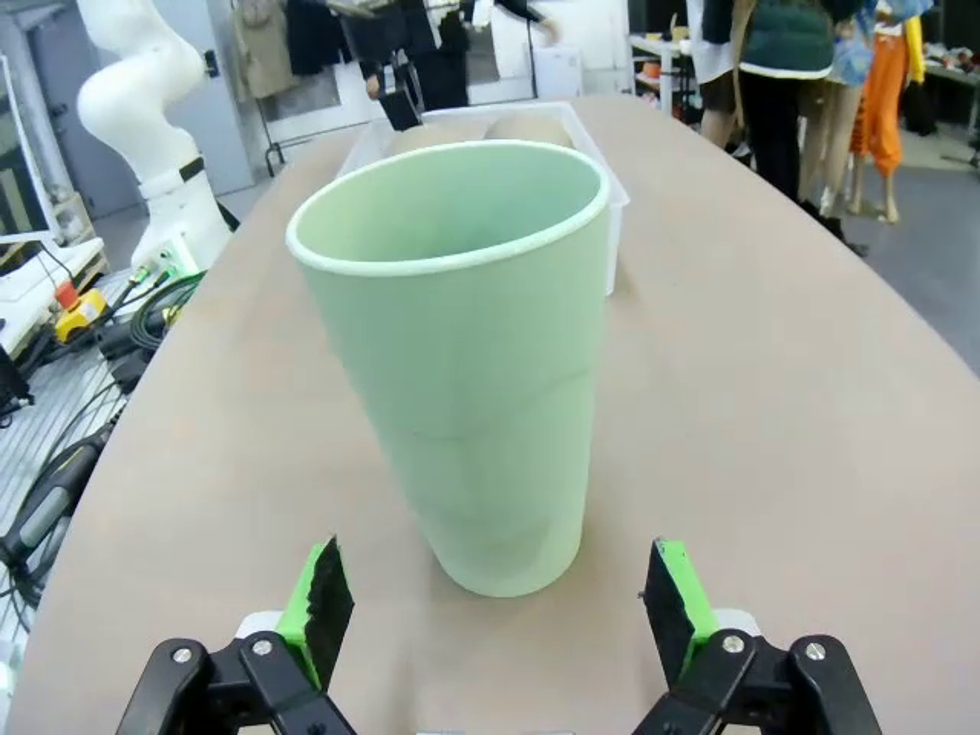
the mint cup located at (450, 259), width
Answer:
7.0 cm.
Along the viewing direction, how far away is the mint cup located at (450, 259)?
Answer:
11.0 cm.
